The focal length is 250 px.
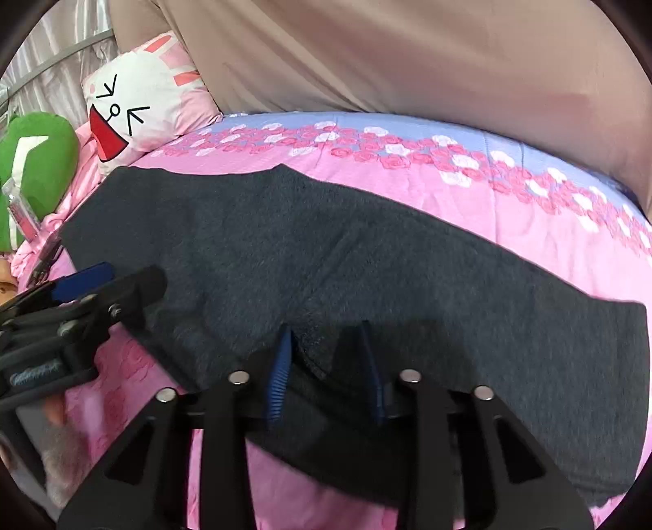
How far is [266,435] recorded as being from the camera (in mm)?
97

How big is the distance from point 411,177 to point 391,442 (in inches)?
9.36

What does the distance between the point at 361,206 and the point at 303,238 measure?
53 mm

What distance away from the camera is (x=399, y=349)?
12.1 centimetres

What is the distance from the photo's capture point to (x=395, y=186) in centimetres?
23.2

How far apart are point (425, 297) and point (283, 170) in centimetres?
17.4

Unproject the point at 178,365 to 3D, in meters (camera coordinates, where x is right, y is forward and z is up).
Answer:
(-0.087, 0.122, -0.060)

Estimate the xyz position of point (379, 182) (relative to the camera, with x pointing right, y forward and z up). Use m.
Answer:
(0.055, 0.239, 0.083)

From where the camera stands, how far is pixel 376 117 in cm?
38.4

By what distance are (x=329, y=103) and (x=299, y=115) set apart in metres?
0.064

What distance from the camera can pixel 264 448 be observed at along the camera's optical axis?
94mm

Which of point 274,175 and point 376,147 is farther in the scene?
point 376,147

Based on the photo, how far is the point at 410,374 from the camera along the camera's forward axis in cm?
7.7

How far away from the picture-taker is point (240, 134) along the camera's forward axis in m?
0.405

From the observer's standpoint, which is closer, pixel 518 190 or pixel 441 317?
pixel 441 317

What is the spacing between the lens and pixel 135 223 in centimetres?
21.0

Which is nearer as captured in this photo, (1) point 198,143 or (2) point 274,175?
(2) point 274,175

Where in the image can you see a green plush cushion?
[37,163]
